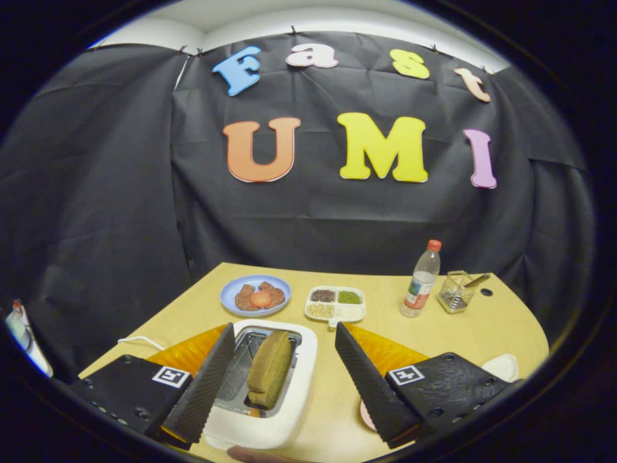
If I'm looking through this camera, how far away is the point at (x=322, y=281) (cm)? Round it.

67

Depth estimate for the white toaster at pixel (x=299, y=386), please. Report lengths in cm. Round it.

14

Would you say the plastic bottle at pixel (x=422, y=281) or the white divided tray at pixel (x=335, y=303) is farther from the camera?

white divided tray

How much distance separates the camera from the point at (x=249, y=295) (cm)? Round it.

53

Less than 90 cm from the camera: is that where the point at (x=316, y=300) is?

Yes

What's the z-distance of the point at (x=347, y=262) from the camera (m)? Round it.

0.84

